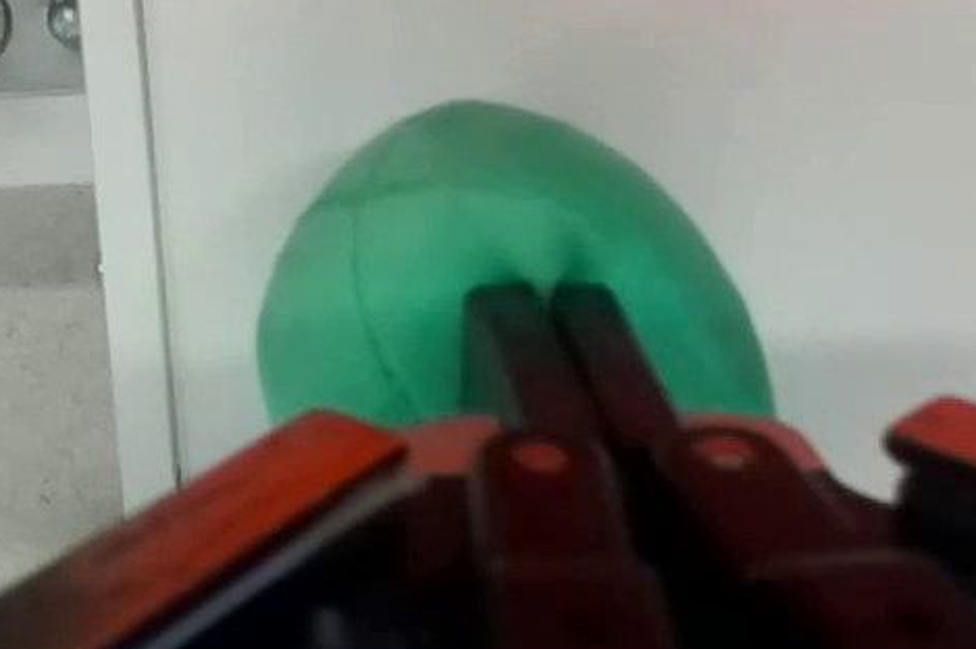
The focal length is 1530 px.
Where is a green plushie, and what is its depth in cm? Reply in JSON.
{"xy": [479, 202], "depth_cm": 17.0}
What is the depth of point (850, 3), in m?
0.213
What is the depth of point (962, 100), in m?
0.214
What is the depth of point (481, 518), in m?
0.119
